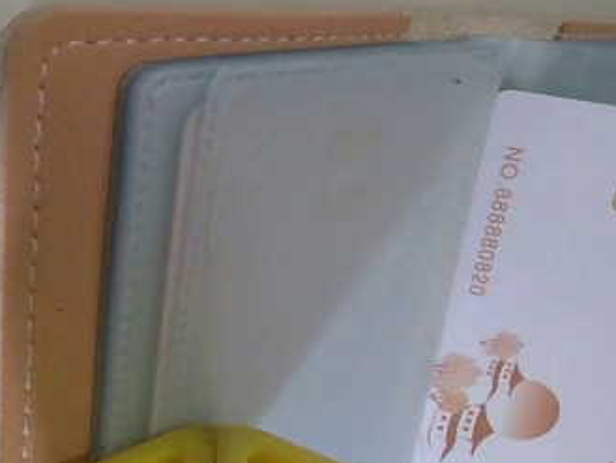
Input: What's the depth of pixel (440, 306) in this frame?
(A) 7.9 cm
(B) 12.7 cm
Output: B
Input: Could you estimate how far pixel (309, 40) is from the camera?
(A) 8.6 cm
(B) 4.5 cm
Output: A
Input: What distance separates pixel (484, 452) from the camera?
(A) 13.6 cm
(B) 29.4 cm
Output: A
